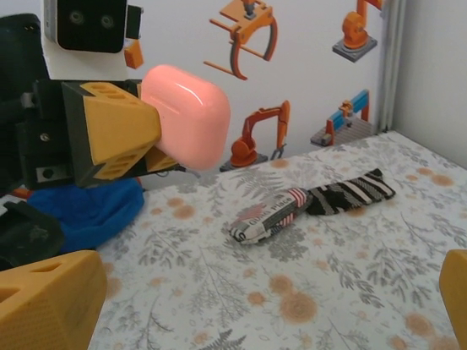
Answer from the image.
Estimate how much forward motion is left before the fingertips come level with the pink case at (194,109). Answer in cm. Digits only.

7.3

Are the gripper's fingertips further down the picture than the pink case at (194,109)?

yes

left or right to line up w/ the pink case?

left

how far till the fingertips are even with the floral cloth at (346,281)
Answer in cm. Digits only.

25.3

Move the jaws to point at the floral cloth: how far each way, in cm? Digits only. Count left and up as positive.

-10.2, -29.1

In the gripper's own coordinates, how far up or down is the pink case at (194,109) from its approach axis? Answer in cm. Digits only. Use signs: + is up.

2.0

